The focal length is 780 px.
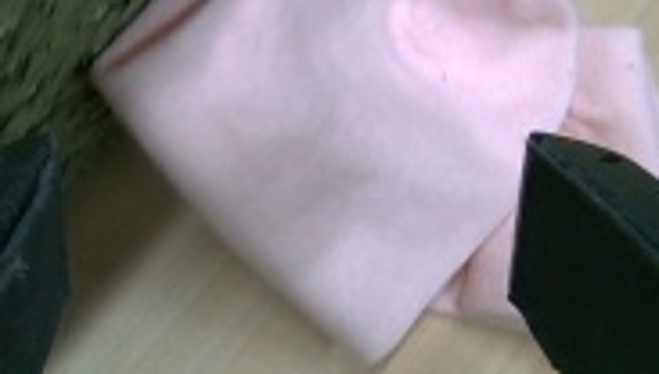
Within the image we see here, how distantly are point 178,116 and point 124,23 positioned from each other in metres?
0.019

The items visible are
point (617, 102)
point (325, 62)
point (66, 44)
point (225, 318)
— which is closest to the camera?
point (66, 44)

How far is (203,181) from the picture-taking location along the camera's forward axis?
0.454 ft

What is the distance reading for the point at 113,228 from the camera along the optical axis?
0.164 m

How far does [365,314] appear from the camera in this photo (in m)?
0.154

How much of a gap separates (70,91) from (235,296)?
59 mm

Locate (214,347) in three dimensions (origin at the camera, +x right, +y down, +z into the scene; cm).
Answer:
(-2.4, 3.3, 16.3)

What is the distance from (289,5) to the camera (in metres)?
0.145

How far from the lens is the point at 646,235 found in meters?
0.081

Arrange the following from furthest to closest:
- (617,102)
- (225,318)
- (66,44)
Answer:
(617,102) → (225,318) → (66,44)

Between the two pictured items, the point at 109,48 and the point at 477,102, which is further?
the point at 477,102

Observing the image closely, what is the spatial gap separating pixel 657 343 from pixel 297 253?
7.5 centimetres

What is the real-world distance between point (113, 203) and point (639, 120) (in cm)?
11.9

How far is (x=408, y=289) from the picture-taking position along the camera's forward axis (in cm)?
16.0

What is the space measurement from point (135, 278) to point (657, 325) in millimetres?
110

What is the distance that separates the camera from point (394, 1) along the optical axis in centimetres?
16.0

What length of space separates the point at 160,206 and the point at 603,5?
0.135 meters

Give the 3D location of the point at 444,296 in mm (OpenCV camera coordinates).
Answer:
(24, 24, 178)

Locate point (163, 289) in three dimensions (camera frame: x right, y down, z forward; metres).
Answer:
(-0.035, 0.022, 0.164)

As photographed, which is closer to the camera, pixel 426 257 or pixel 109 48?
pixel 109 48

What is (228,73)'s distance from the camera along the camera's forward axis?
139 mm

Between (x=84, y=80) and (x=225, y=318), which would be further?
(x=225, y=318)

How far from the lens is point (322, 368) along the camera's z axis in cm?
16.9
